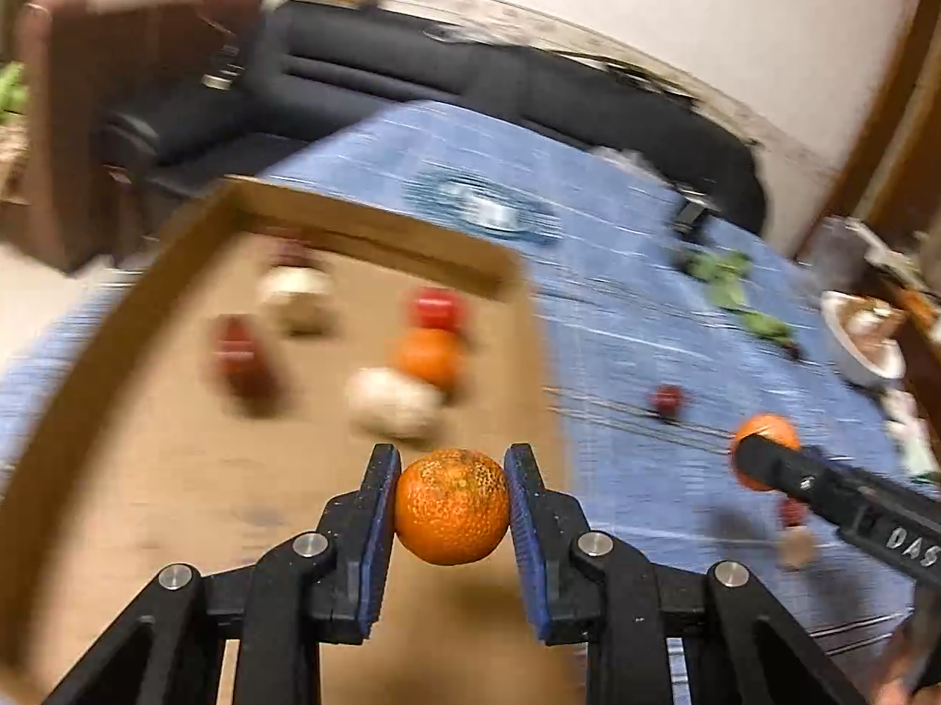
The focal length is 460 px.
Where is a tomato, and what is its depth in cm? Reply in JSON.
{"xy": [437, 305], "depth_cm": 24.9}
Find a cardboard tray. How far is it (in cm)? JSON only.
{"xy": [141, 469], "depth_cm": 15.1}
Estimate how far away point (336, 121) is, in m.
1.270
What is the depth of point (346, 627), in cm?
6.4
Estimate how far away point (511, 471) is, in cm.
10.9
